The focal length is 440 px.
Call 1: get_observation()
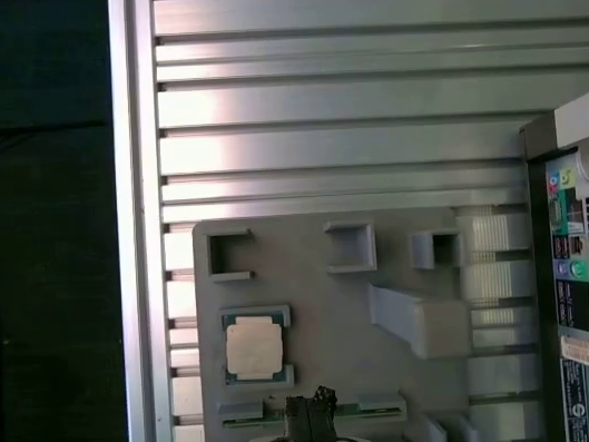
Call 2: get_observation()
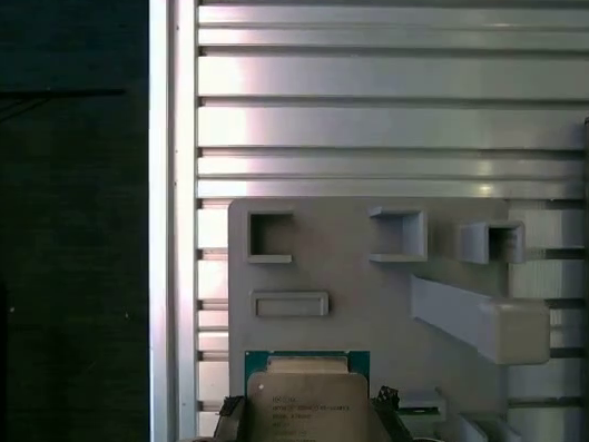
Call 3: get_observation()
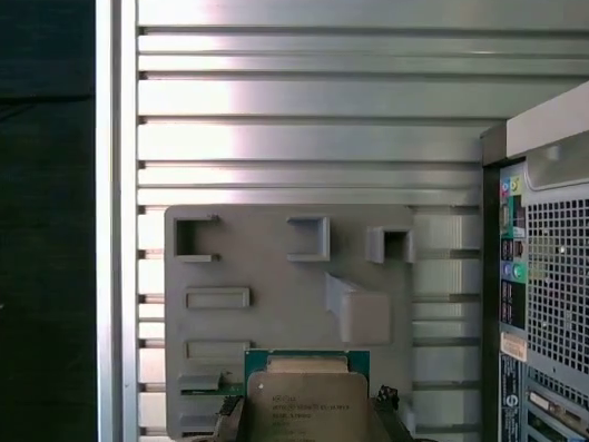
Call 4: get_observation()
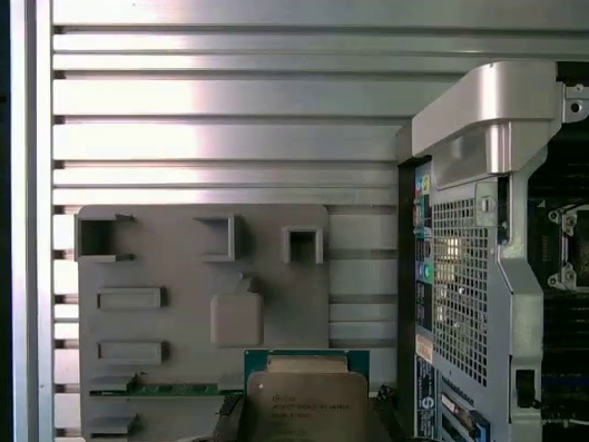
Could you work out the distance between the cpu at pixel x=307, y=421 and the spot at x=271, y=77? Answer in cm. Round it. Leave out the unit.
31
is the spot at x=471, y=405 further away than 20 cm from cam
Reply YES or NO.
YES.
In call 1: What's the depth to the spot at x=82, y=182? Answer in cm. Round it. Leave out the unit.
119
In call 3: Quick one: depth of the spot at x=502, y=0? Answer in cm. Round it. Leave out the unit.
41
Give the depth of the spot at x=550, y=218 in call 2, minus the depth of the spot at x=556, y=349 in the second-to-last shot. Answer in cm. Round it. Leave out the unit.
5
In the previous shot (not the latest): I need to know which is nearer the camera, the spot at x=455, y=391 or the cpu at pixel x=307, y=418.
cpu at pixel x=307, y=418
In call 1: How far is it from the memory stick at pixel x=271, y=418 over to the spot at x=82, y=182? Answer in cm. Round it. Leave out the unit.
105
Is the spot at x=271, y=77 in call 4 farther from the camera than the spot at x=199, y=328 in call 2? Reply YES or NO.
YES.
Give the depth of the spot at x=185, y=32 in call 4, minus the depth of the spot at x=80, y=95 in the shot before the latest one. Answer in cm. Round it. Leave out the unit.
-80
